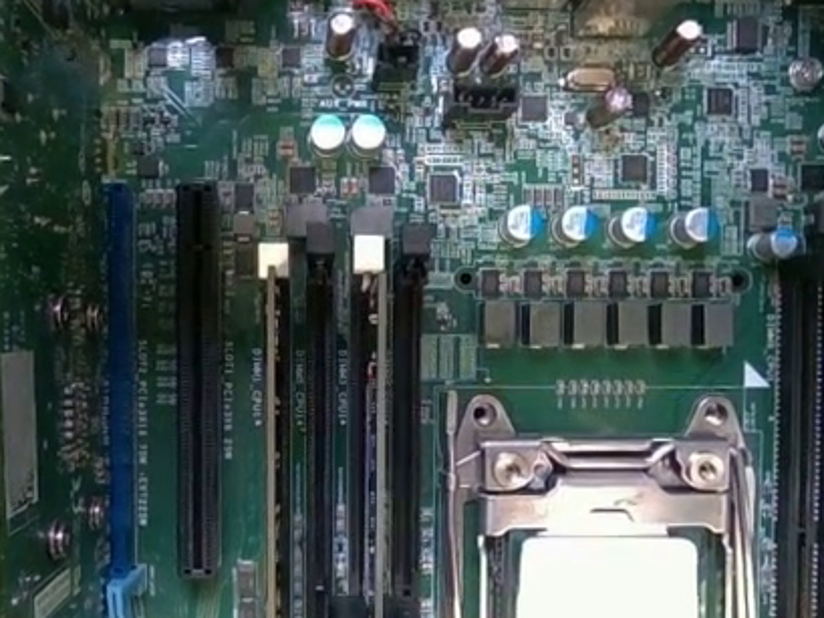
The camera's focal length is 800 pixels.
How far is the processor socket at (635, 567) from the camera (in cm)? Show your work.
Real size ≈ 6.6 cm
Opposite edges: (482, 566), (754, 568)
Apparent size = √((754 - 482)² + (568 - 566)²) = 272 px
Distance from the camera = focal length × real size / apparent size = 800 × 6.6 / 272 = 19.4 cm
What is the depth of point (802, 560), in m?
0.191
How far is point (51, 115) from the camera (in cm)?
14.1
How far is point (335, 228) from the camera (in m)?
0.186
